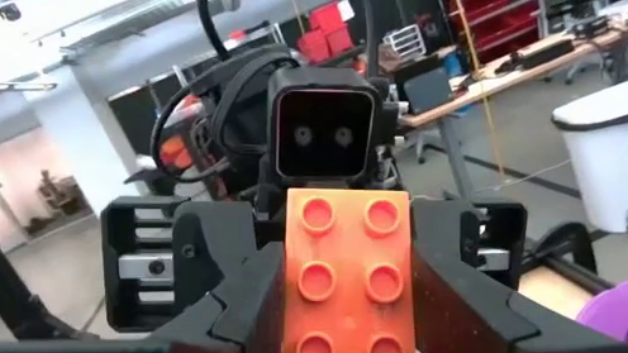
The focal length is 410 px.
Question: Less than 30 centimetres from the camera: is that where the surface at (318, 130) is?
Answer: yes

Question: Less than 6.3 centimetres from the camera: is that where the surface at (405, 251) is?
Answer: no

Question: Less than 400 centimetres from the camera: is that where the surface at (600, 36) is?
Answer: yes

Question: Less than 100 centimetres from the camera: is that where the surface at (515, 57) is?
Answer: no

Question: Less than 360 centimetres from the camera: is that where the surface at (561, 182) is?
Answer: yes

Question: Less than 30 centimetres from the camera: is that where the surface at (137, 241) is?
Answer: yes

